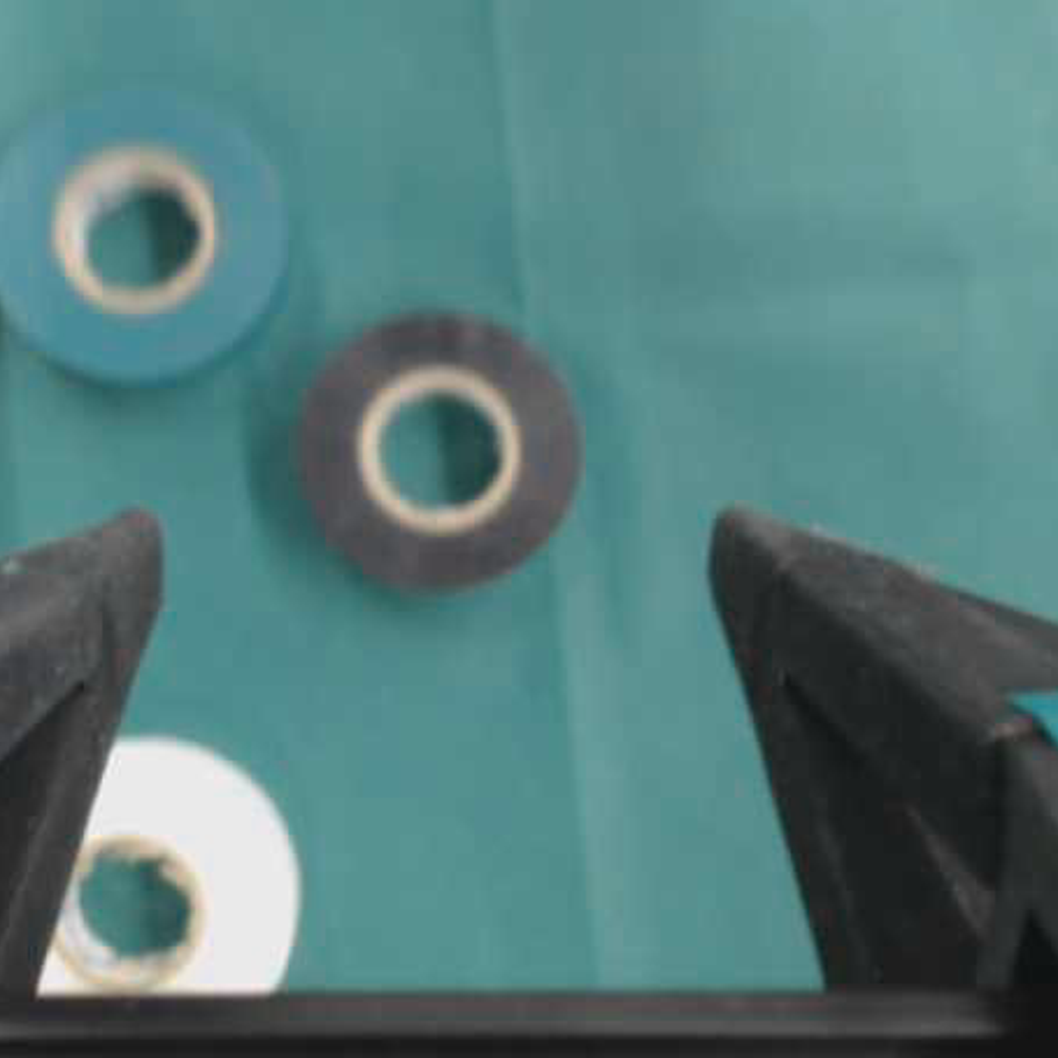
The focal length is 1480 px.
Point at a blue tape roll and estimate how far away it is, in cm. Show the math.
Pixel: (73, 326)
Endpoints: (87, 102), (185, 371)
Apparent span = sqrt((185 - 87)^2 + (371 - 102)^2) = 286 px
Physical span ≈ 7.0 cm
Distance from the camera = focal length * physical span / apparent span = 1480 * 7.0 / 286 = 36.2 cm
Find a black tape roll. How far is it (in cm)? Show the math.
Pixel: (415, 359)
Endpoints: (307, 494), (571, 405)
Apparent span = sqrt((571 - 307)^2 + (494 - 405)^2) = 279 px
Physical span ≈ 6.6 cm
Distance from the camera = focal length * physical span / apparent span = 1480 * 6.6 / 279 = 35.0 cm
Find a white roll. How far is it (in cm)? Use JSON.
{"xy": [175, 803], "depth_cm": 34.5}
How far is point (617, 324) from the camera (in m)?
0.370
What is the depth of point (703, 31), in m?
0.375
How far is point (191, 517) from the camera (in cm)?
36.6
